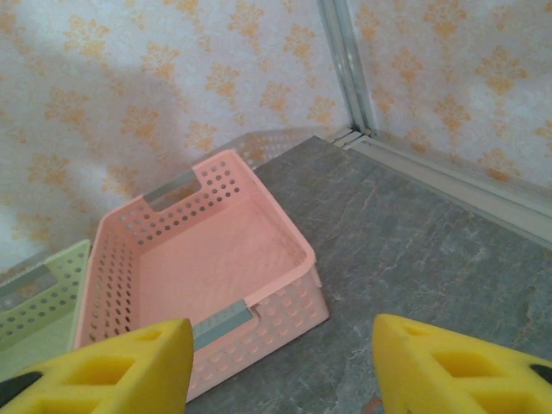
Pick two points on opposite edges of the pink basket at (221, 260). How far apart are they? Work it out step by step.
True size ≈ 20.7 cm
Opposite edges: (84, 345), (291, 223)
Apparent size = √((291 - 84)² + (345 - 223)²) = 240 px
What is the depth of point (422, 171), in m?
0.459
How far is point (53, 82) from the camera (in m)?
0.441
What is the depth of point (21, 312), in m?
0.431
